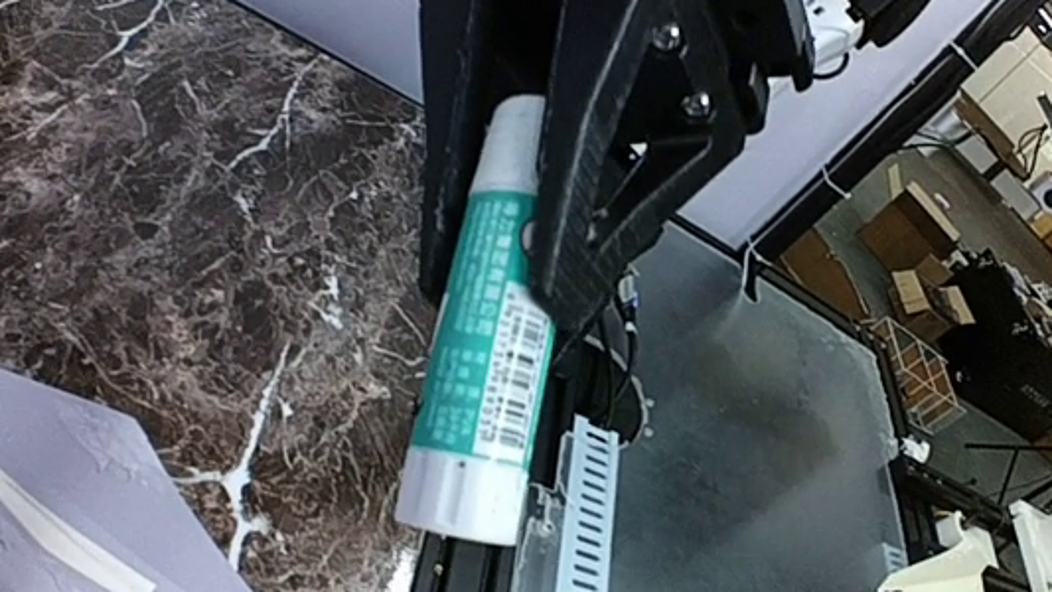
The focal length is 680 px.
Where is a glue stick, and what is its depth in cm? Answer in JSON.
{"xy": [462, 490], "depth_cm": 11.1}
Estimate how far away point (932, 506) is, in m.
0.719
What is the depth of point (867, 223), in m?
3.436
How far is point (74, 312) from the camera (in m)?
0.301
